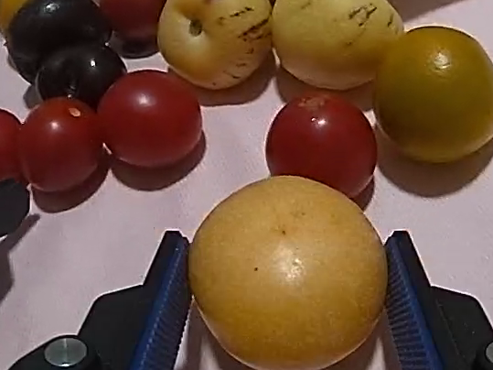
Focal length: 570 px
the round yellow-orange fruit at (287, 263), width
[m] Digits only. 0.039
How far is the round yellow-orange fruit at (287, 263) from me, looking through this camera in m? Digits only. 0.103
